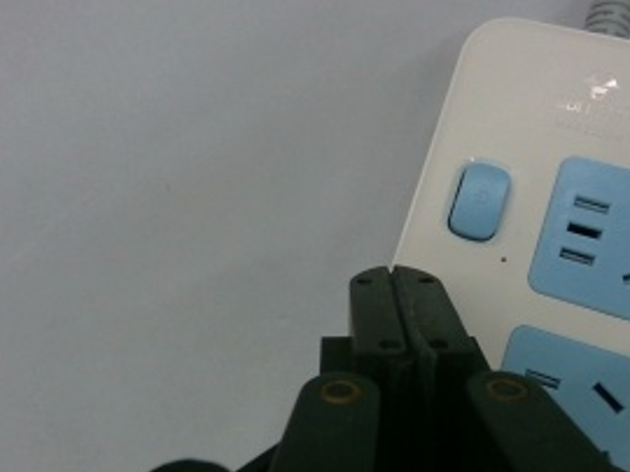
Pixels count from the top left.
**Question:** What length does the blue switch at pixel <486, 181> have? No need to be exact.
**Answer:** About 0.02 meters

**Question:** From this photo, how wide is the blue switch at pixel <486, 181>? No need to be exact.
**Answer:** About 0.01 meters

**Question:** I'd like to know the distance between the power strip at pixel <575, 199> and the blue switch at pixel <486, 181>. No need to be exact.
**Answer:** About 0.02 meters

